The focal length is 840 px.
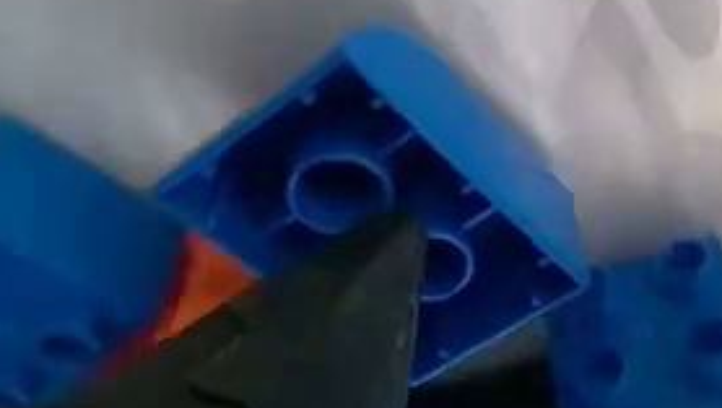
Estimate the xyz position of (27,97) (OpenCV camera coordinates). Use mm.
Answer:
(-42, -14, 118)

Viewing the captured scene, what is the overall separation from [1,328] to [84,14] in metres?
0.04

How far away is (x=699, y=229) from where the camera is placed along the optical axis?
12.5 cm

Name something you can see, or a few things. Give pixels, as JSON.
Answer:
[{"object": "blue blocks", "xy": [401, 172]}]

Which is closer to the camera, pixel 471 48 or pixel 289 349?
pixel 289 349

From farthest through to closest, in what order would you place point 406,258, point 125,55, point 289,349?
point 125,55 → point 406,258 → point 289,349

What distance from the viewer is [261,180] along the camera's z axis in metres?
0.10

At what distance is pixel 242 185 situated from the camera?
0.10 m

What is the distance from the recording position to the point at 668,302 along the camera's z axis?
4.72 inches

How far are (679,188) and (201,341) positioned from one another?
0.253 feet

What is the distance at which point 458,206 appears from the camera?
10.2 cm

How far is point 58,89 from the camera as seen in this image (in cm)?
11.7

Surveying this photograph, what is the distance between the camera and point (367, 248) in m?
0.09

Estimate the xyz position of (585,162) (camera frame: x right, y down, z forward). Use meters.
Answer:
(0.032, -0.006, 0.119)

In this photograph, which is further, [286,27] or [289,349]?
[286,27]

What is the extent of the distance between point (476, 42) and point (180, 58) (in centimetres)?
3.8

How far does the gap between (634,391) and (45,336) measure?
0.08m

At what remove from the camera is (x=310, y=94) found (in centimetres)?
9.6
